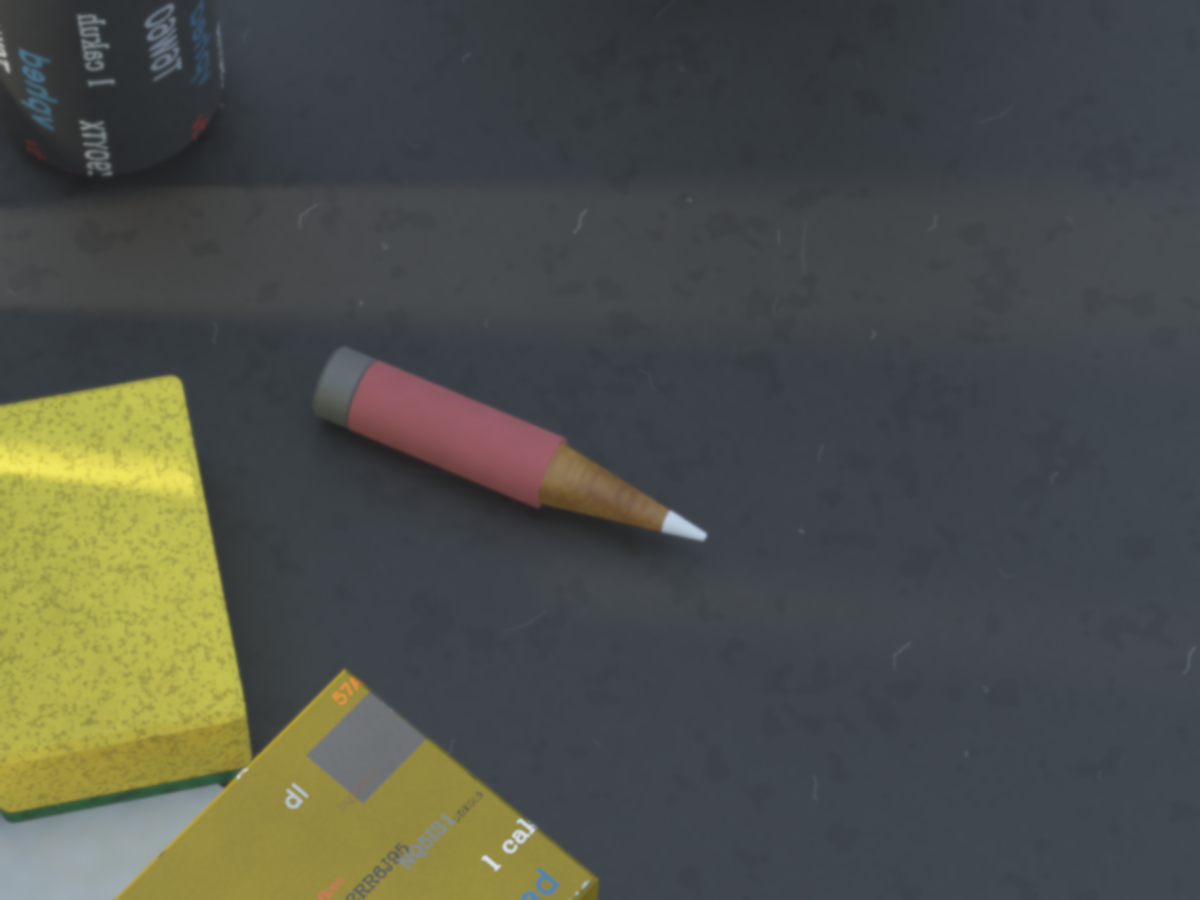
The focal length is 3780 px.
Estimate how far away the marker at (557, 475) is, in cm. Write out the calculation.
True size ≈ 10.3 cm
Edge pixels: (320, 376), (704, 537)
Apparent size = √((704 - 320)² + (537 - 376)²) = 416 px
Depth = focal length × true size / apparent size = 3780 × 10.3 / 416 = 93.6 cm
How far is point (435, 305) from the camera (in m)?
0.966
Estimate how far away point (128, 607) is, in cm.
88.2
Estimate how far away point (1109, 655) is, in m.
0.925
